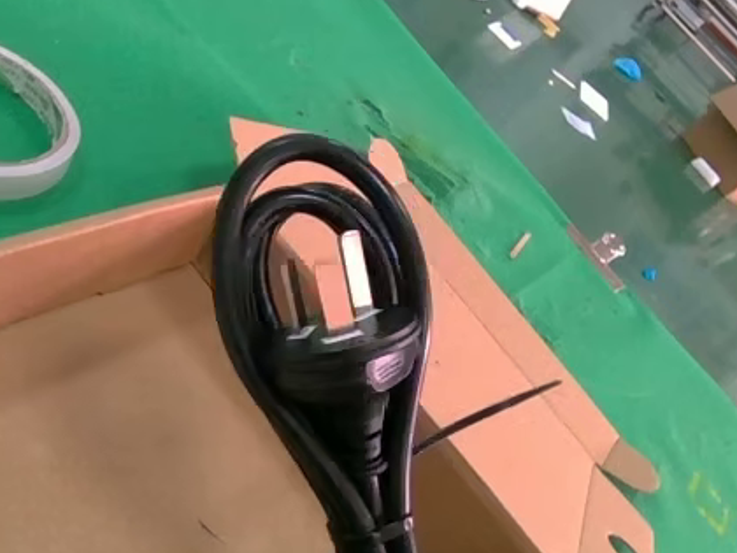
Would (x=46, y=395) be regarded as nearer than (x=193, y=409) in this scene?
Yes

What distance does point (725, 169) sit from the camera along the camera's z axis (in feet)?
12.541

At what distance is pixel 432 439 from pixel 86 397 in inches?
5.68

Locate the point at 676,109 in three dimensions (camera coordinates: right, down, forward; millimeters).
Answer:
(2037, -1100, 4687)

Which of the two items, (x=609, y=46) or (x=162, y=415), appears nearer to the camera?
(x=162, y=415)

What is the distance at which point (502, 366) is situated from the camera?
440 mm

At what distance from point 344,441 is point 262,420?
19.6 cm

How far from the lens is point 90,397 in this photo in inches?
10.61

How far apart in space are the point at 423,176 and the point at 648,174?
3.434 metres

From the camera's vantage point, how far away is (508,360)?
45.4 centimetres

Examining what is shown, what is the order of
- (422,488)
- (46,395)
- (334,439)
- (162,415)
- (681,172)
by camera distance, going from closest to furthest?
(334,439) → (46,395) → (162,415) → (422,488) → (681,172)

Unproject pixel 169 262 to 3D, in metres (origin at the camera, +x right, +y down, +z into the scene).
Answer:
(-0.096, -0.007, 0.328)

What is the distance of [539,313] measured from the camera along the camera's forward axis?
20.51 inches

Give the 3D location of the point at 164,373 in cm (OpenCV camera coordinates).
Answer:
(-9.0, 4.2, 29.7)

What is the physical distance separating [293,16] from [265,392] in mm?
516

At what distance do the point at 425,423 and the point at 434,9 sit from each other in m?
3.193

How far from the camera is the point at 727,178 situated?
3.811 metres

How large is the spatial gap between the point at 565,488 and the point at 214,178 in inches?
10.37

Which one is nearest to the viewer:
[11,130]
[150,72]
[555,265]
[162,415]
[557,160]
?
[162,415]

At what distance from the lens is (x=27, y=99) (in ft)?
1.140

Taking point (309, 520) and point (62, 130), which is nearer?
point (309, 520)

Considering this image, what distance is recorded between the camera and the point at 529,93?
10.769ft

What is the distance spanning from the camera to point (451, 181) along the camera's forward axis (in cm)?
56.5
